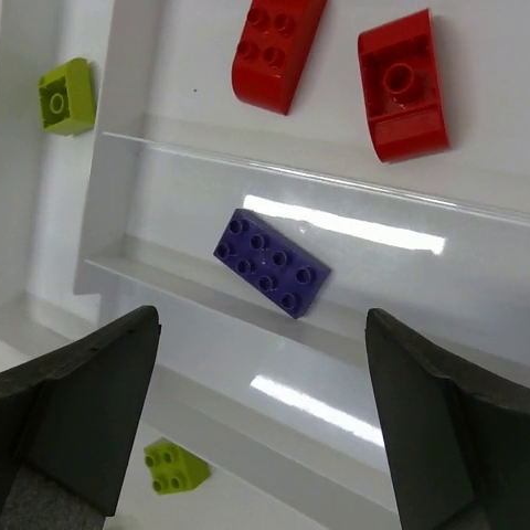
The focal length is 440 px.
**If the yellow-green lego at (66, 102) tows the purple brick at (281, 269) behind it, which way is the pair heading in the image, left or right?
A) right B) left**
B) left

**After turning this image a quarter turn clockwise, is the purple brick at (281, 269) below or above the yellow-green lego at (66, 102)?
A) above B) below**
B) below

